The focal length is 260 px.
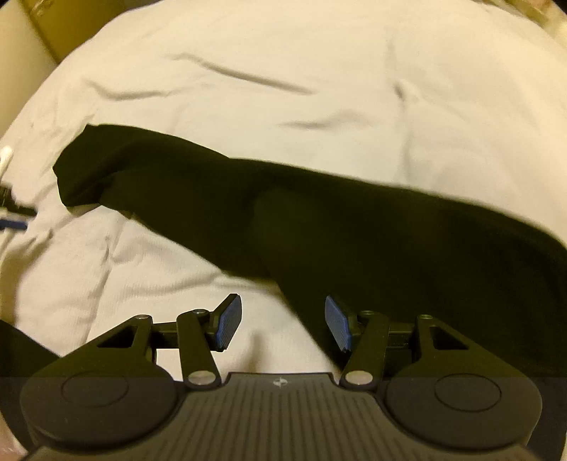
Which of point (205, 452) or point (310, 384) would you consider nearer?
point (205, 452)

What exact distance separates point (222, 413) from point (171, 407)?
0.011 meters

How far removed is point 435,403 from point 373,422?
0.050 feet

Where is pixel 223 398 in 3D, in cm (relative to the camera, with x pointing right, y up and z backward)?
(-1.4, -3.4, -5.1)

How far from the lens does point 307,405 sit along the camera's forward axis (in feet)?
0.163

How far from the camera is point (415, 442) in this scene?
0.117 ft

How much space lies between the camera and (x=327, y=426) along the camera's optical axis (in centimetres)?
4.3

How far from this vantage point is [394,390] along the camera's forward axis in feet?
0.168

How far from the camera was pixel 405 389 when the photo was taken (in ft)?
0.167

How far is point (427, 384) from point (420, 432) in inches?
0.62

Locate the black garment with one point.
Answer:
(319,231)

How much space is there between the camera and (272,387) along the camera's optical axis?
56 mm

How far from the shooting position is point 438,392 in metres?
0.047

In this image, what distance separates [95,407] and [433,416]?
7.3cm

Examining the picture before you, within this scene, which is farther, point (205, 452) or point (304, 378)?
point (304, 378)

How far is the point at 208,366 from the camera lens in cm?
6.3

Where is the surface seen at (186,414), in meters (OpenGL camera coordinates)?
(-0.021, -0.036, -0.045)
